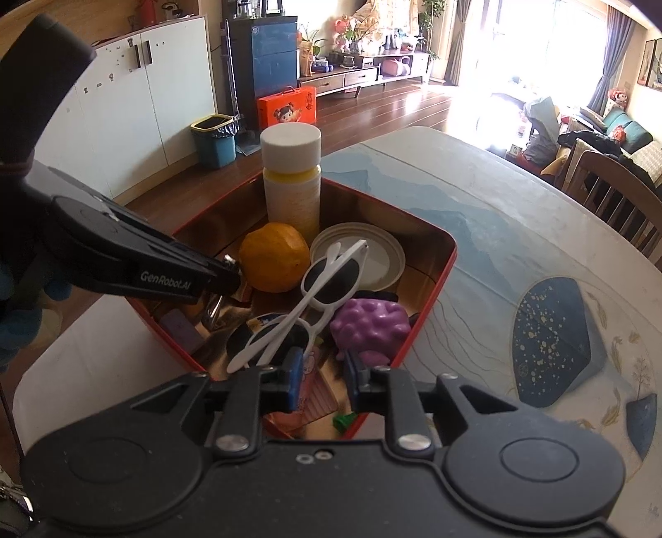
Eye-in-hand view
**Which would the camera see as farther away: the purple knobbly toy or the surface at (278, 39)?**
the surface at (278, 39)

**Please estimate how far the surface at (315, 28) lies from the red tin at (449, 265). Use centimetres.**
300 cm

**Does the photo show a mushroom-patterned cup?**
no

**how much further is the surface at (379, 51) than the surface at (102, 288) from the cam
Use centimetres.**
255 cm

